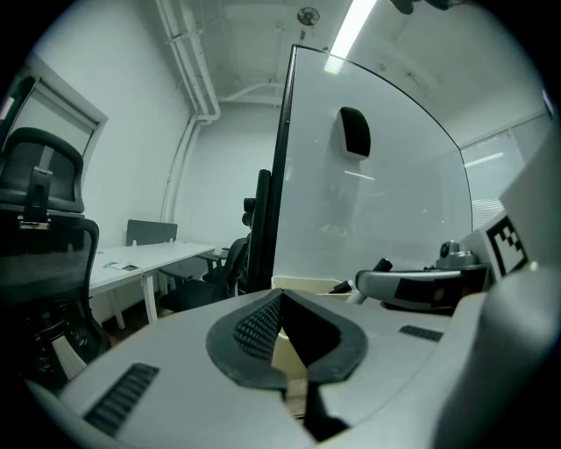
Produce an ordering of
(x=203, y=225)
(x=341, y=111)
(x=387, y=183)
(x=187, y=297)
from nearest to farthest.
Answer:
(x=341, y=111) → (x=387, y=183) → (x=187, y=297) → (x=203, y=225)

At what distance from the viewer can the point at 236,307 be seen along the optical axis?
0.225 feet

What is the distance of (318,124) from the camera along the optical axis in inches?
8.81

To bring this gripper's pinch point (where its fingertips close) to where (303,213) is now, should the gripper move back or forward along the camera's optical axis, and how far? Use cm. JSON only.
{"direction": "forward", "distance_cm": 10.5}

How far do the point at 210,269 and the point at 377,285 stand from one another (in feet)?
5.090

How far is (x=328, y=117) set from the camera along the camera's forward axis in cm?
22.6

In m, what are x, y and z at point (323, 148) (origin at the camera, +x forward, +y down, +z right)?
(0.222, -0.143, 0.082)

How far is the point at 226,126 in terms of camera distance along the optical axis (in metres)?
1.790

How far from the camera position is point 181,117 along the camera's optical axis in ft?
4.357

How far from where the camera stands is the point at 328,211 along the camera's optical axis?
0.218 metres

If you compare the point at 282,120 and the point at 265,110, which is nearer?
the point at 282,120

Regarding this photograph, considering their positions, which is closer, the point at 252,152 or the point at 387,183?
the point at 387,183

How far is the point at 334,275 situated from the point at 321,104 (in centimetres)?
35.7

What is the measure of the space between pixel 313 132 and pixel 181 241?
213.2cm

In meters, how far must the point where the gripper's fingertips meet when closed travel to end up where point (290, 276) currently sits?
0.104

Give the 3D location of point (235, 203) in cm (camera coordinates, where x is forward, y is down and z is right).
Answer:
(176.3, -30.0, -61.7)

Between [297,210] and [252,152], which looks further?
[252,152]

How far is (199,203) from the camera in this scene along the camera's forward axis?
1736mm

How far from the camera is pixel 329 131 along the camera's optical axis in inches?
8.85

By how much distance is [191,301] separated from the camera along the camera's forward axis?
0.791 m

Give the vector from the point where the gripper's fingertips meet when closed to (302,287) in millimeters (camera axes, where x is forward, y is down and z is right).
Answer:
(92, 48, 29)

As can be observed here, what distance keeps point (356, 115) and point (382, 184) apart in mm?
152

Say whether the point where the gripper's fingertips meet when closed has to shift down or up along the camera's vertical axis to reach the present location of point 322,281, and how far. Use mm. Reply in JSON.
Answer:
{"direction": "down", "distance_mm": 44}

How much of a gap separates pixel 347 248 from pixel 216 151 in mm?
2235

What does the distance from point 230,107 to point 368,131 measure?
2.690 meters

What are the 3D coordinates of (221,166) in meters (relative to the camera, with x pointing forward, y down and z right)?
(1.766, -0.863, -0.864)

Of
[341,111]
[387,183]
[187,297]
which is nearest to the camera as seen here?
[341,111]
